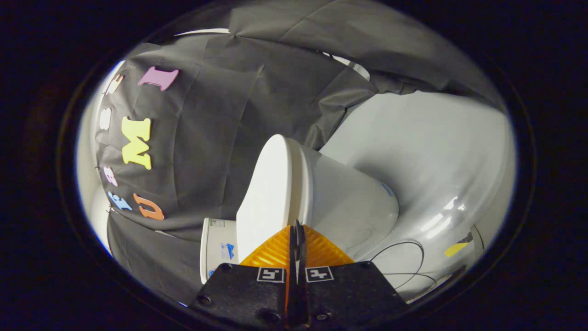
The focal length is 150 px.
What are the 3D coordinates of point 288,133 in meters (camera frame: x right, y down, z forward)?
(-0.067, -0.268, 0.972)

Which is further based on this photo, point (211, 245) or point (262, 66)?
point (262, 66)

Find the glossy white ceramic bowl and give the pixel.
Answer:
[353,202]

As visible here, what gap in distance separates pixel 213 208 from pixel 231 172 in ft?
1.36

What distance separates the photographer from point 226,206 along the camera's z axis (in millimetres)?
1075

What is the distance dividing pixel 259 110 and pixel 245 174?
508mm

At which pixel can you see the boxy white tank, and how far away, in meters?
(218,248), 0.400 meters

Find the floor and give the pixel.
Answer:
(436, 156)

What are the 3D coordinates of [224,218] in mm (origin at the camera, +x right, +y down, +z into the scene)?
(-648, 509, 1121)

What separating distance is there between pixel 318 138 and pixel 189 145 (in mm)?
873

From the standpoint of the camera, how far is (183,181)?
0.82 metres

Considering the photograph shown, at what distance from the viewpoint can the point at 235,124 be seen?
32.33 inches

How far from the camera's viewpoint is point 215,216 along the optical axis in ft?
3.52

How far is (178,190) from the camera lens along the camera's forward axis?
824mm

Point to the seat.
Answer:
(304, 183)

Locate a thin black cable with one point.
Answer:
(423, 253)

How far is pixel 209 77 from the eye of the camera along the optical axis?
1.908ft

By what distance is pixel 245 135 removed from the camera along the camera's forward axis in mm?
881

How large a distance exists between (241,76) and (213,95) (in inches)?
8.19

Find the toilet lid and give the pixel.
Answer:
(268, 193)

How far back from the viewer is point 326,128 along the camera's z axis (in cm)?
96.8

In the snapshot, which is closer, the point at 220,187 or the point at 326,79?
the point at 326,79

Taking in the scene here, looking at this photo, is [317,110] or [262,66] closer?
[262,66]
